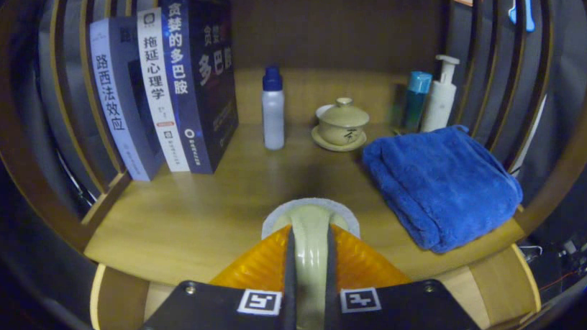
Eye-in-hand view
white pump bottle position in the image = (x=441, y=95)
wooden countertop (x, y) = (x=193, y=225)
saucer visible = yes
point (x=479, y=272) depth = 9.2 in
